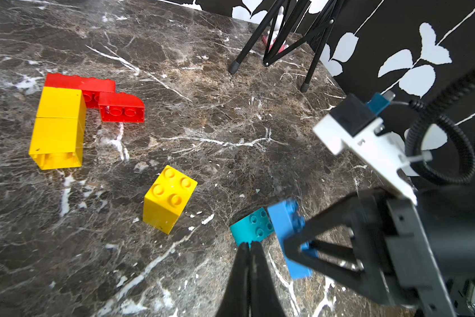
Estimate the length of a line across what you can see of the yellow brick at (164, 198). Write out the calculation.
True span ≈ 3.1 cm
Opposite edges: (149, 189), (183, 209)
Apparent span = sqrt((183 - 149)^2 + (209 - 189)^2) = 39 px
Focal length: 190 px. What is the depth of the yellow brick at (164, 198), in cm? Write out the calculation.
Distance = focal length * true span / apparent span = 190 * 3.1 / 39 = 15.1 cm
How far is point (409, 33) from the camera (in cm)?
53.2
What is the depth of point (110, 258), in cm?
18.1
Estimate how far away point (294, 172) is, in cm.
34.3
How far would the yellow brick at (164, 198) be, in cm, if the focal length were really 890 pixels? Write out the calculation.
Distance = focal length * true span / apparent span = 890 * 3.1 / 39 = 70.7 cm
